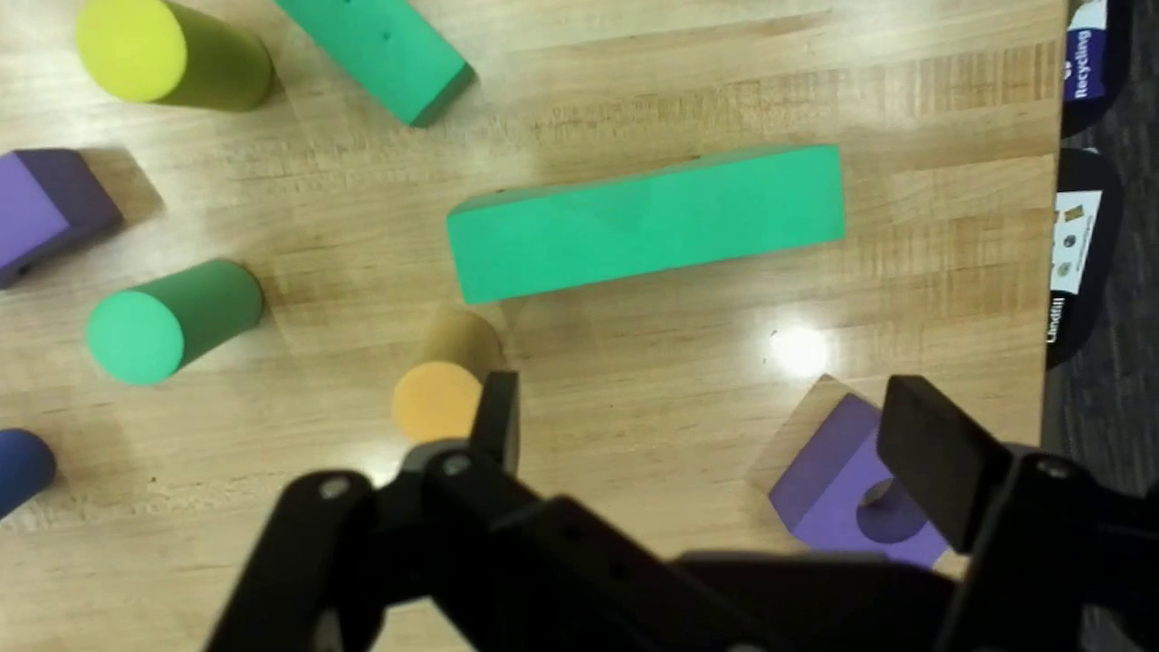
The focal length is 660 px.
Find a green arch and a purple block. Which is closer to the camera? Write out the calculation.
Green arch: pixel (644, 222), depth ≈ 25.3 cm
Purple block: pixel (835, 503), depth ≈ 32.9 cm
Compare the depths: 25.3 < 32.9
Closer to the camera: green arch
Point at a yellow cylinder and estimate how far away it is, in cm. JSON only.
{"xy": [172, 55], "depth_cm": 23.4}
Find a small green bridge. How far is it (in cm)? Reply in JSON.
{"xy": [379, 55], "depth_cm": 27.1}
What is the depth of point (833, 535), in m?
0.334
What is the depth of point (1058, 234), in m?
0.817
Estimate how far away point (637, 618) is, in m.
0.073
